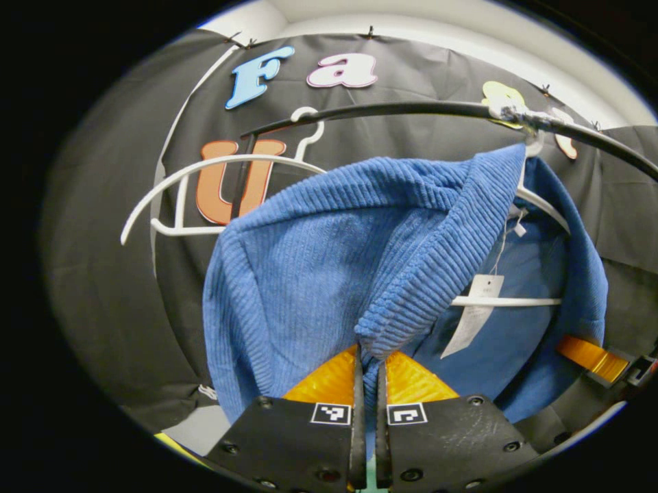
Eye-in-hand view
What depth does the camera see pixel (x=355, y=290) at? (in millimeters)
115 mm
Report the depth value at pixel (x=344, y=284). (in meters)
0.114 m
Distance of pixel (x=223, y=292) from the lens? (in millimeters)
114 mm
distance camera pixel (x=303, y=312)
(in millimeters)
113 mm
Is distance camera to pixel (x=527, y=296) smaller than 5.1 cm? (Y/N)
N
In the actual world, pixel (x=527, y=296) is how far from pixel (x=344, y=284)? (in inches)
6.0 in
